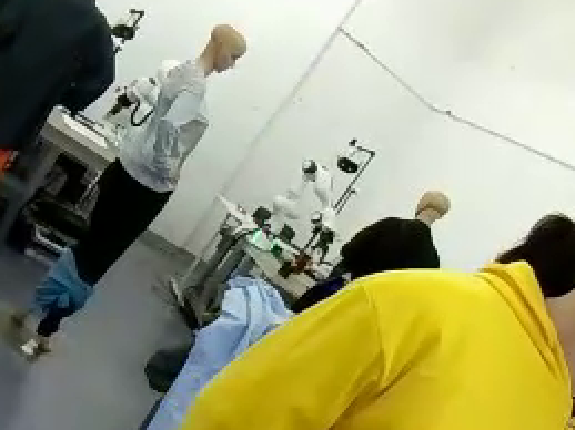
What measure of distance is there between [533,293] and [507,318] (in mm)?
44

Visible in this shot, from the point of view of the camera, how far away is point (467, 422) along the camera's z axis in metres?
0.780

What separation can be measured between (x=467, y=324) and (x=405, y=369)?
0.082 metres

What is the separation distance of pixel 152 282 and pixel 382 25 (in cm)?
276.4

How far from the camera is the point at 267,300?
2.774 meters

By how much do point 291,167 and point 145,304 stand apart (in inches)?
74.59

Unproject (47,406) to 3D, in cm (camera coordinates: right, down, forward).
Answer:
(-101.6, 80.0, 321.1)

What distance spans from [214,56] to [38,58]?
75.8 cm

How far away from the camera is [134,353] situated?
4.359 metres

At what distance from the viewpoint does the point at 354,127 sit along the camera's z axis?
6580mm

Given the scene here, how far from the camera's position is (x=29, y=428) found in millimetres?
2958

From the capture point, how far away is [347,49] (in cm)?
639.4

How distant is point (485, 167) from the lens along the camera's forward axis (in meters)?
5.270

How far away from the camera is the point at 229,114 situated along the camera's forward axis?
20.807ft

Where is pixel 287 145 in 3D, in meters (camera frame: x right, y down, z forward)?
(0.007, -0.573, 6.506)

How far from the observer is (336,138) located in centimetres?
657.7

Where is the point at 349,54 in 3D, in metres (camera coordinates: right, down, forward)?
(0.512, -1.306, 6.400)
